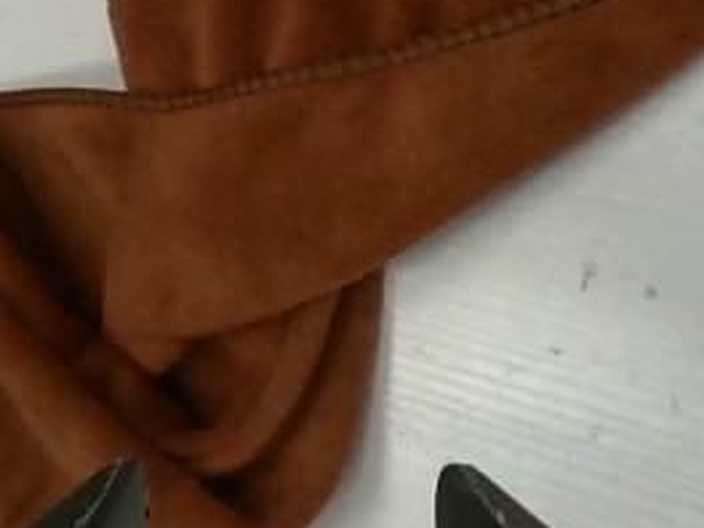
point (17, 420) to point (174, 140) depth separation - 2.2 inches
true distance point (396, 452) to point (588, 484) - 2.1 inches
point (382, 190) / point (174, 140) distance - 2.4 inches
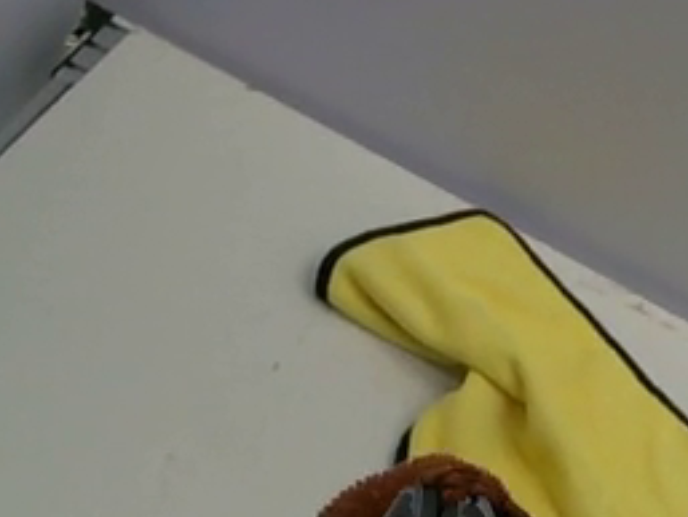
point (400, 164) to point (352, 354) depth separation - 5.7 inches
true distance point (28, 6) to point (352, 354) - 12.0 inches
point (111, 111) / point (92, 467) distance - 10.5 inches
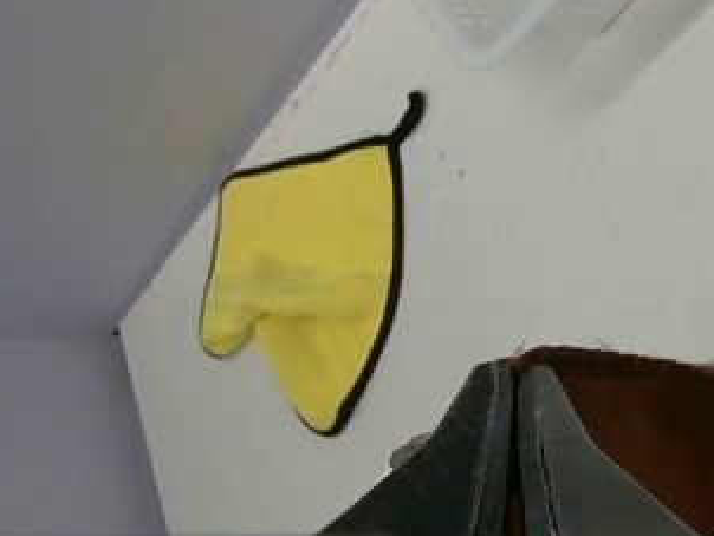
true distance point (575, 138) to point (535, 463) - 21.1 inches
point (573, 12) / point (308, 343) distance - 15.8 inches
